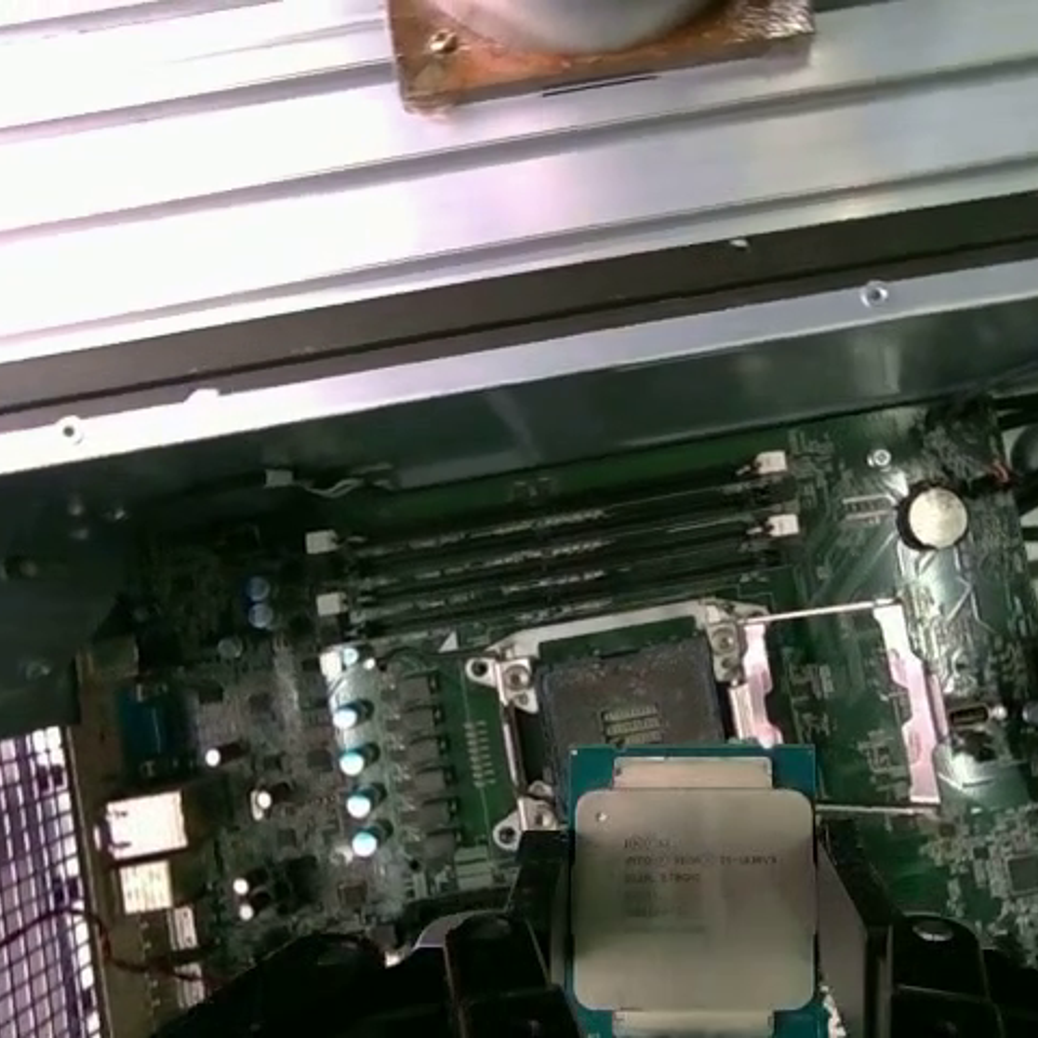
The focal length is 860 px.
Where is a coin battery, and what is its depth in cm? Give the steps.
Pixel: (939, 513)
Endpoints: (896, 515), (967, 515)
Span in the image = 967 - 896 = 71 px
True span ≈ 2.4 cm
Depth = focal length * true span / span in the image = 860 * 2.4 / 71 = 29.1 cm
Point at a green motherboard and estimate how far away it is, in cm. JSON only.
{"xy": [280, 630], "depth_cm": 28.8}
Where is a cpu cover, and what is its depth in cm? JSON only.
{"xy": [842, 695], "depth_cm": 28.9}
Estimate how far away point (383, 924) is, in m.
0.281
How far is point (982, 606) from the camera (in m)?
0.292
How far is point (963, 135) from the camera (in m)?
0.325
